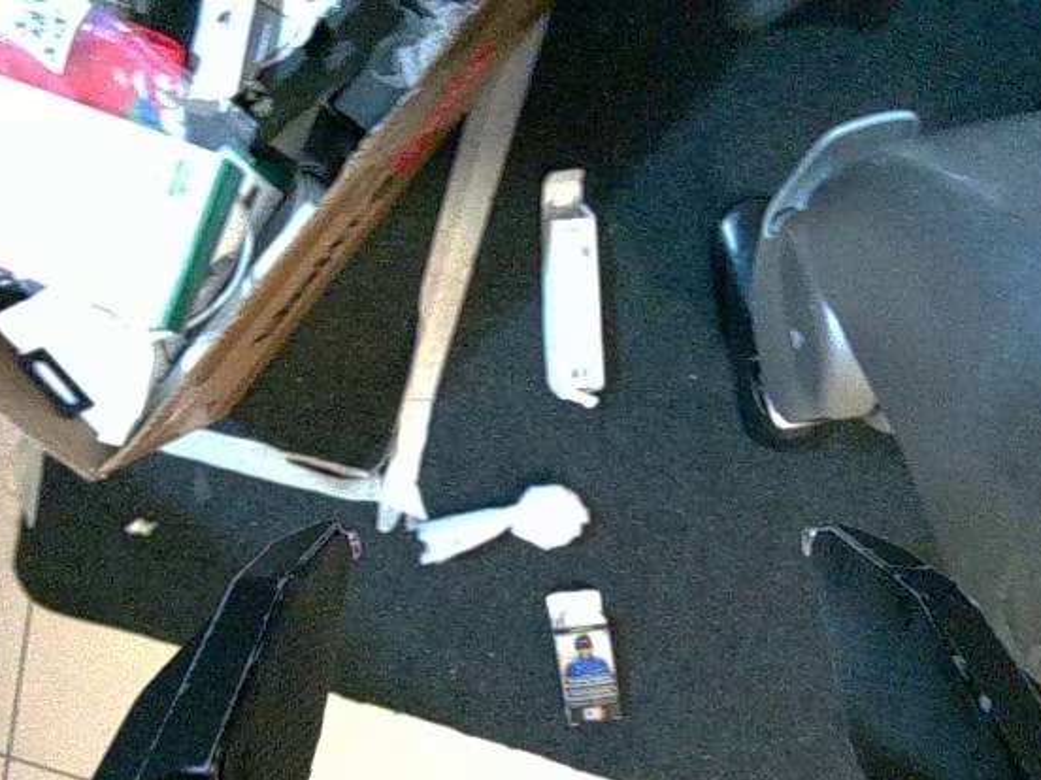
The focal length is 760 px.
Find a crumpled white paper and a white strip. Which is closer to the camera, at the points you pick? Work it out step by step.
Crumpled white paper: pixel (504, 522), depth ≈ 62.3 cm
White strip: pixel (568, 287), depth ≈ 56.5 cm
Depths: 56.5 < 62.3
Closer: white strip
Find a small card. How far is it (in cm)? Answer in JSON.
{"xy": [583, 681], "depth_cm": 65.2}
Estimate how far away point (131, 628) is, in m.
0.690
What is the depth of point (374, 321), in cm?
60.4
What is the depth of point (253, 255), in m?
0.484
